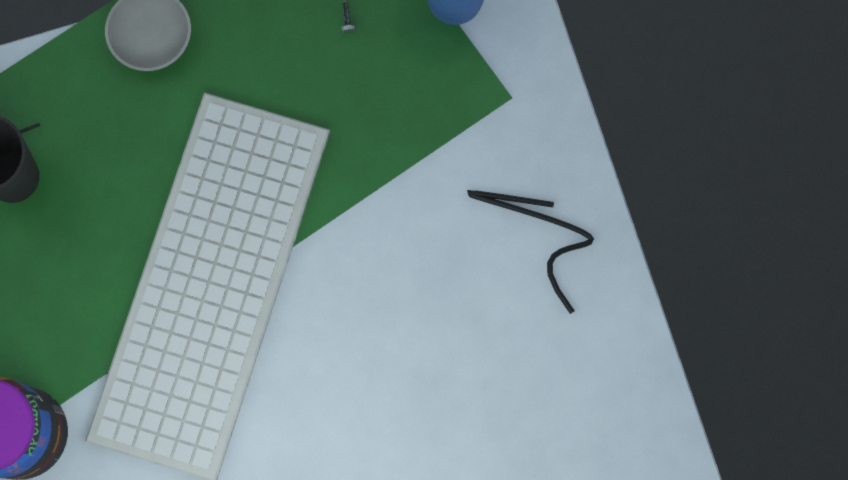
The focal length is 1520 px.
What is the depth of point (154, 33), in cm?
152.0
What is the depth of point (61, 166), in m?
1.50
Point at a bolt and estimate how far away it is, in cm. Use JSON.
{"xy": [348, 25], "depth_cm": 151.3}
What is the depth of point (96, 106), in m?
1.51
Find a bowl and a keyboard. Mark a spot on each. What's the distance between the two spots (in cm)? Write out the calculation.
Bowl: pixel (147, 32), depth ≈ 152.1 cm
Keyboard: pixel (208, 288), depth ≈ 146.1 cm
Offset in the image plane ≈ 26.3 cm
Depth offset = 152.1 − 146.1 = 6.0 cm
Total distance = √(offset in the image plane² + depth offset²) = √(26.3² + 6.0²) = 27.0 cm
